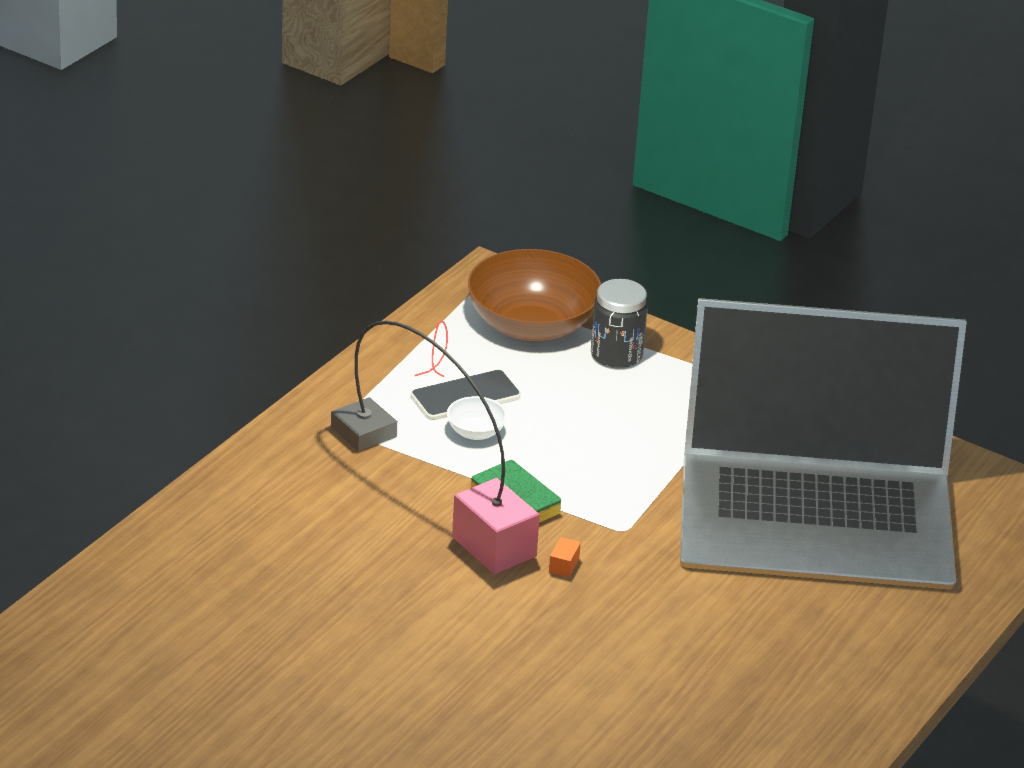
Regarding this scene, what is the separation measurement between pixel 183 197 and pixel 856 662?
2773 millimetres

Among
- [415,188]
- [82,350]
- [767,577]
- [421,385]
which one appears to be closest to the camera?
[767,577]

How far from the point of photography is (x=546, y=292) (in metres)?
4.476

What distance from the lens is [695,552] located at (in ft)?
13.106

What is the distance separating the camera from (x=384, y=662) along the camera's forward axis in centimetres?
380.2

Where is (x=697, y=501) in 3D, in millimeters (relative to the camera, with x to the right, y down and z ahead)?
(248, 157, 4085)

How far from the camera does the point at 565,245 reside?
6.209 metres

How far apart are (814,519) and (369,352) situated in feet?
2.321

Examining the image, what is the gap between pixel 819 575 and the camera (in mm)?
3976

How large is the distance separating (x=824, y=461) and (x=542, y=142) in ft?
8.134

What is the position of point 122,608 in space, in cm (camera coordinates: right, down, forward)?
(-49.2, 28.4, 386.1)

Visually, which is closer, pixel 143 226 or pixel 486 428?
pixel 486 428

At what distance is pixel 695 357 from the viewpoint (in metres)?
4.128

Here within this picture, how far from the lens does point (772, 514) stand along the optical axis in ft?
13.349

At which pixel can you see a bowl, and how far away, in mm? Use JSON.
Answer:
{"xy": [533, 293], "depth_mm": 4477}

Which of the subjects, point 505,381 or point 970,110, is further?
point 970,110

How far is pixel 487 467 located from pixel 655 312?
1.926 metres

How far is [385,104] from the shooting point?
6.636 meters
